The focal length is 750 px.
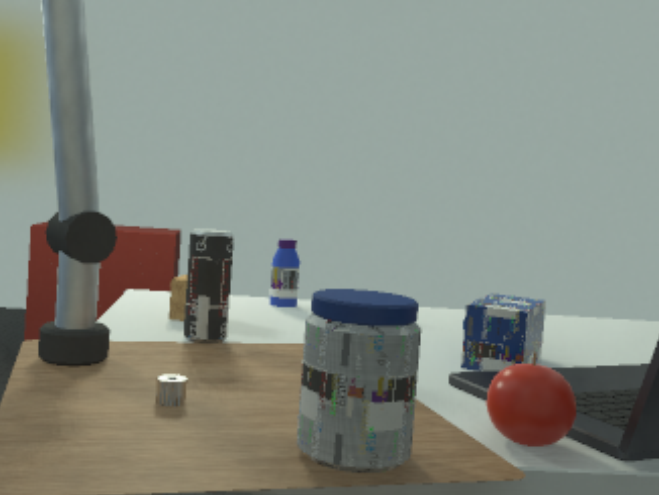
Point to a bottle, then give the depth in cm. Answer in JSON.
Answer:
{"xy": [286, 275], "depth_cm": 121.5}

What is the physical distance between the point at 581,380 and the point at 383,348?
385 millimetres

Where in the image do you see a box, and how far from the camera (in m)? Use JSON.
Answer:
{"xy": [502, 332], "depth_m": 0.864}

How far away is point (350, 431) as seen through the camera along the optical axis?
52.2cm

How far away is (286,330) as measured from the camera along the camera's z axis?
3.367 ft

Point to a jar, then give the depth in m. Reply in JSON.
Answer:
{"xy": [358, 380], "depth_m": 0.519}

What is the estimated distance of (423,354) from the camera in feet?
3.097

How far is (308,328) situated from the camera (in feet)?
1.786

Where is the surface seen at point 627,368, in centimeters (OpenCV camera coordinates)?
(34.6, 14.1, 90.3)

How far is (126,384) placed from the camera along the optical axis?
0.695m

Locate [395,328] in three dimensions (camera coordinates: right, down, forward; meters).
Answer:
(0.045, 0.056, 0.527)

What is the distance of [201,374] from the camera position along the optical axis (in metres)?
0.755

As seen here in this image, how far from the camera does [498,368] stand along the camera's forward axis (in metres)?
0.868

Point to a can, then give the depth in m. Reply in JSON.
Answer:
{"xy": [209, 285], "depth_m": 0.891}

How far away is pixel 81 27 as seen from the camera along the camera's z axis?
72.3cm
